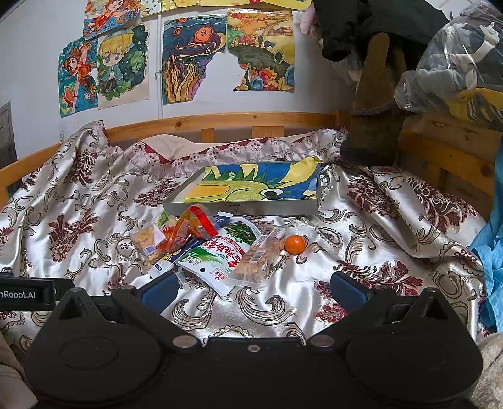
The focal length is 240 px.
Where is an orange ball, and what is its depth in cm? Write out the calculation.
Pixel: (295, 243)
Endpoints: (287, 252), (302, 237)
Span in pixels = sqrt((302 - 287)**2 + (252 - 237)**2) = 21 px
True span ~ 3.5 cm
Depth = focal length * true span / span in pixels = 240 * 3.5 / 21 = 40.0 cm
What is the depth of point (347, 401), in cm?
3.4
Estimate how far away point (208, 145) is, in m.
0.81
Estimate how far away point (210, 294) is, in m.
0.29
